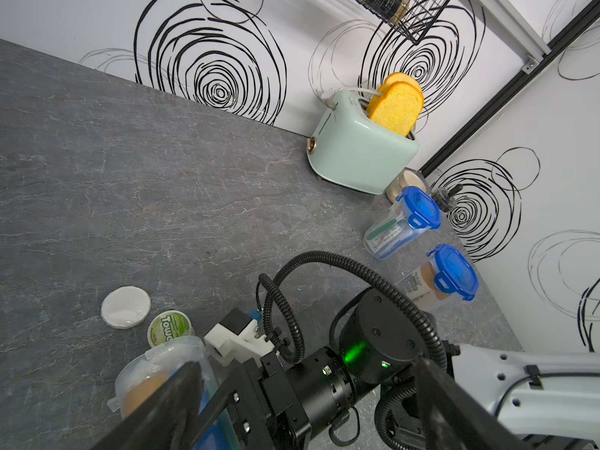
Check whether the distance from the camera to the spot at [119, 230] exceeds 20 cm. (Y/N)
Y
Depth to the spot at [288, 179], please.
About 55.9 cm
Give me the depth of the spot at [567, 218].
About 61.3 cm
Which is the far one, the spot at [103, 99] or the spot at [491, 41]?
The spot at [491, 41]
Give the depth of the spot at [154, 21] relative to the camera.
About 47.4 cm
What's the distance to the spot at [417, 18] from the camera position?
About 55.5 cm
